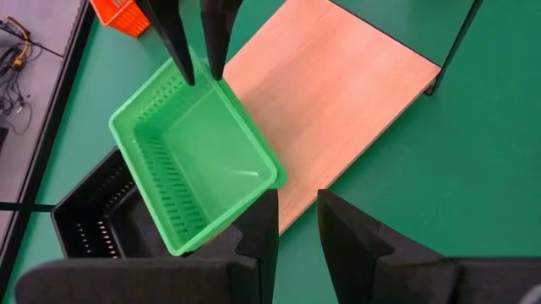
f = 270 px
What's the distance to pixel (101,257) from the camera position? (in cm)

~29.4 centimetres

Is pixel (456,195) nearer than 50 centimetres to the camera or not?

yes

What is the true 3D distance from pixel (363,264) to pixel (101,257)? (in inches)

~12.7 inches

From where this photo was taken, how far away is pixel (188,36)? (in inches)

~17.3 inches

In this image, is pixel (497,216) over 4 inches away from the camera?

yes

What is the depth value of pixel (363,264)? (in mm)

~63 millimetres

